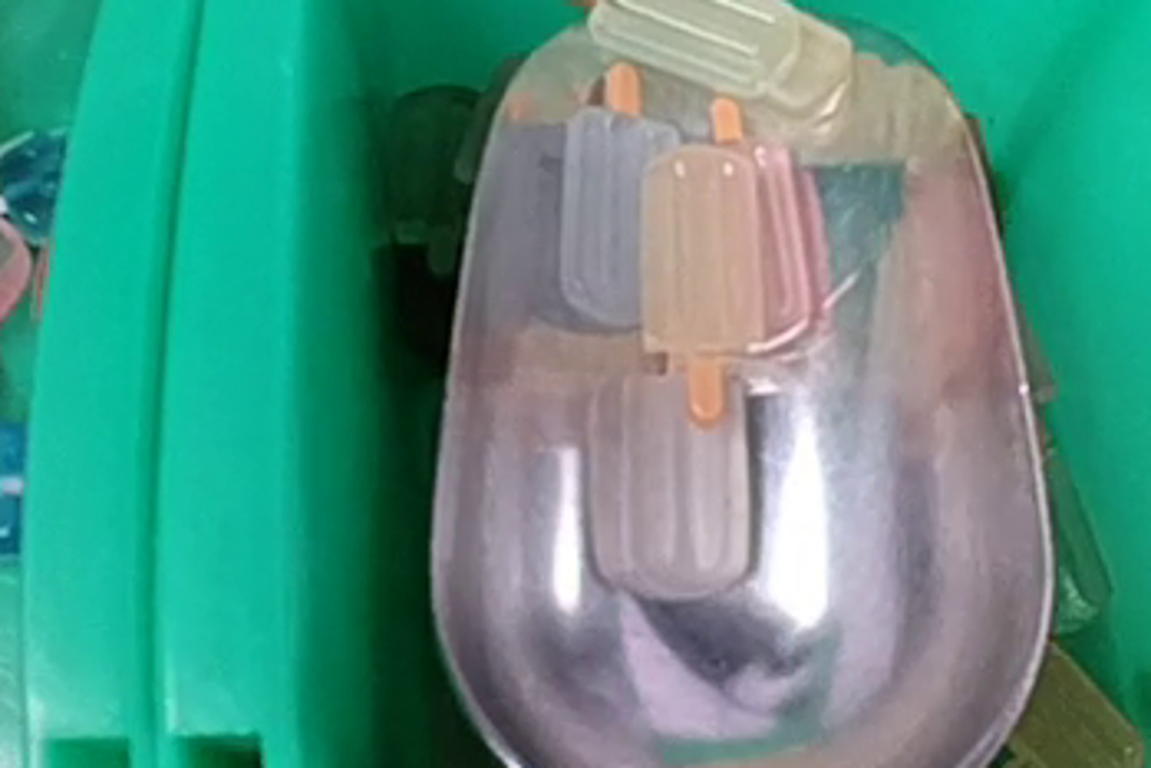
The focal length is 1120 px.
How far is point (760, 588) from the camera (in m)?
0.10
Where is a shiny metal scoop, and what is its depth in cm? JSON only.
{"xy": [740, 558], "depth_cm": 10.2}
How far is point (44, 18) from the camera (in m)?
0.14
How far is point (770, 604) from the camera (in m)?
0.10
